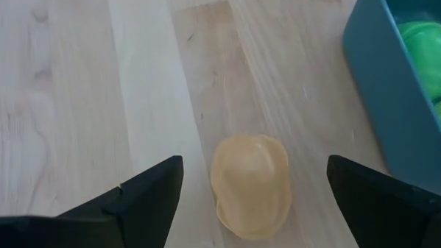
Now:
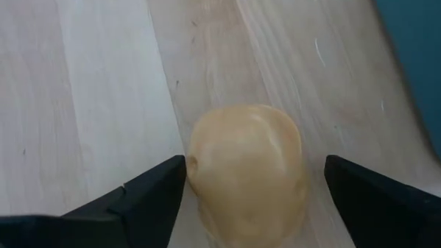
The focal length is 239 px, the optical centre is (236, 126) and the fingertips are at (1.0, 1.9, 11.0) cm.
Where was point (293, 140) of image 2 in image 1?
[282, 160]
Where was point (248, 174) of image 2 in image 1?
[251, 182]
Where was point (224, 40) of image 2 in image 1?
[236, 85]
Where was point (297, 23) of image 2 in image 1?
[290, 73]
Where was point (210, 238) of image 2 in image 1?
[222, 225]
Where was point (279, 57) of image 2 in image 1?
[276, 97]
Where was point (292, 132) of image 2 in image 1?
[282, 156]
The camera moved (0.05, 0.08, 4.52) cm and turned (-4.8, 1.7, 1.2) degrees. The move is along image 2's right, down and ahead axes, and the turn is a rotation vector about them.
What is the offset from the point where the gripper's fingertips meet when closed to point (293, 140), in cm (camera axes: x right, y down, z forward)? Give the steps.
Match in image 1: (282, 160)
Lens distortion: small
Without the rotation = (282, 160) rotated by (4.8, -1.7, -1.2) degrees = (275, 139)
Shift in x = 275 − 293 = -18 px
Pixels from centre = 275 − 236 = 39 px
Depth = (focal length × move right − pixels from centre × move ahead) ÷ shift = (239 × 0.05 − 39 × 4.52) ÷ (-18) = (11.95 − 176.28) ÷ (-18) = -164.33 ÷ (-18) = 9.1 cm
Right of the camera = (x − centre x) × depth ÷ focal length = (293 − 236) × 9.1 ÷ 239 = 2.2 cm
Down from the camera = (y − centre y) × depth ÷ focal length = (140 − 126) × 9.1 ÷ 239 = 0.5 cm
Offset = (right, down, depth) − fingertips = (2.2, 0.5, 9.1) − (1.0, 1.9, 11.0) = (1.2, -1.4, -1.9) cm
If I closed now, would that point be between the fingertips? no
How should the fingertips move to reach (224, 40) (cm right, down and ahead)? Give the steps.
Match in image 1: (236, 85)
Lens distortion: small
Without the rotation = (236, 85) rotated by (4.8, -1.7, -1.2) degrees = (228, 64)
Shift in y = 64 − 40 = 24 px
Pixels from centre = 64 − 126 = -62 px
Depth = (focal length × move down − pixels from centre × move ahead) ÷ shift = (239 × 0.08 − (-62) × 4.52) ÷ 24 = (19.12 − (-280.24)) ÷ 24 = 299.36 ÷ 24 = 12.5 cm
Right of the camera = (x − centre x) × depth ÷ focal length = (224 − 236) × 12.5 ÷ 239 = -0.6 cm
Down from the camera = (y − centre y) × depth ÷ focal length = (40 − 126) × 12.5 ÷ 239 = -4.5 cm
Offset = (right, down, depth) − fingertips = (-0.6, -4.5, 12.5) − (1.0, 1.9, 11.0) = (-1.6, -6.4, 1.5) cm
If I closed now, would that point be between the fingertips? no
